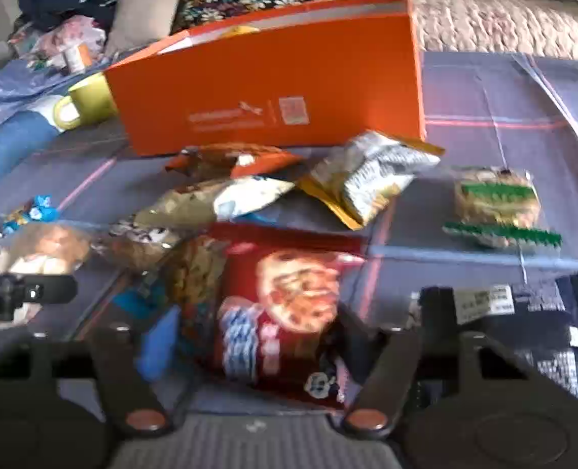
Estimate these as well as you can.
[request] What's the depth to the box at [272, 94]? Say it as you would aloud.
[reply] Twenty-nine centimetres
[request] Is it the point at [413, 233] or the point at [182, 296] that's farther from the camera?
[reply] The point at [413, 233]
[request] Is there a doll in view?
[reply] No
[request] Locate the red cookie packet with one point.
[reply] [287, 302]
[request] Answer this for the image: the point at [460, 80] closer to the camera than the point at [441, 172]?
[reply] No
